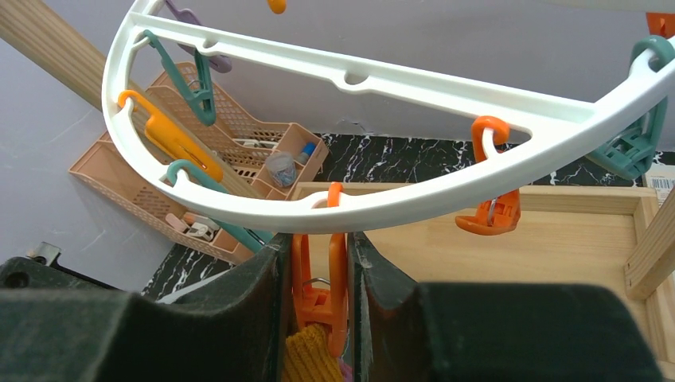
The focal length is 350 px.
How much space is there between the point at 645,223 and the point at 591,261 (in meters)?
0.078

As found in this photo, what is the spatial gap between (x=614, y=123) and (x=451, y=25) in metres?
0.484

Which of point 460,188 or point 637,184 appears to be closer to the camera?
point 460,188

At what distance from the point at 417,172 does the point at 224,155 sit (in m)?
0.488

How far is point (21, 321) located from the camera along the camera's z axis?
0.032 metres

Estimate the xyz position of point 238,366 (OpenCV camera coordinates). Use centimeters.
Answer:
(-1.8, 3.1, 6.2)

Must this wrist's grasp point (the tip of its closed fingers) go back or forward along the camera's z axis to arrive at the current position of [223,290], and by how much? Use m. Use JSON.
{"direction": "back", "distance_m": 0.071}

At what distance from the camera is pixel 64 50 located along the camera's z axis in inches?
12.71

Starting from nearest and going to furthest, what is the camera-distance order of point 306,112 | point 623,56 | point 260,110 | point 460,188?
point 460,188
point 623,56
point 306,112
point 260,110

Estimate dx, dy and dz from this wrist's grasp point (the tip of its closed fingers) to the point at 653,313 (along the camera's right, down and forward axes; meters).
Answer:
(0.366, 0.118, 0.238)

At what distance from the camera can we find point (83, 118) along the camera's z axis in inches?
26.41

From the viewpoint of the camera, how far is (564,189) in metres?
0.492

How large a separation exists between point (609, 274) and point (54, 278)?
0.568 meters

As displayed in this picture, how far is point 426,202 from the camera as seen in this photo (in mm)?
110

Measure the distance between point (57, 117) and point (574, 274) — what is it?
0.899m

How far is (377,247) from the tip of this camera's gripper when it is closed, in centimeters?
46.9

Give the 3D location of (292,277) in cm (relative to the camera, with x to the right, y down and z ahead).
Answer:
(-1.7, 3.1, 13.1)

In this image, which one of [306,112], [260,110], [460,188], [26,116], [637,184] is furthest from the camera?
[260,110]

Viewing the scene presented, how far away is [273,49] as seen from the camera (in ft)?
0.572

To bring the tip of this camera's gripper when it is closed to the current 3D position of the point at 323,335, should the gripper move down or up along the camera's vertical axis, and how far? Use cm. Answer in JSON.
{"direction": "down", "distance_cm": 4.1}

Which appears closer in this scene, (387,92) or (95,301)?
(95,301)

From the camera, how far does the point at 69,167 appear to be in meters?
0.665

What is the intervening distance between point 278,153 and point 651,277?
2.029 feet

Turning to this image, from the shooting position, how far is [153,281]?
0.773 meters

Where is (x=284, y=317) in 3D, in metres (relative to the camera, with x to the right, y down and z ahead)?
(-0.017, 0.039, 0.110)

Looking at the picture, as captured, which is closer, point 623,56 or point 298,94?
point 623,56

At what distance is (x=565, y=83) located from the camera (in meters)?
0.511
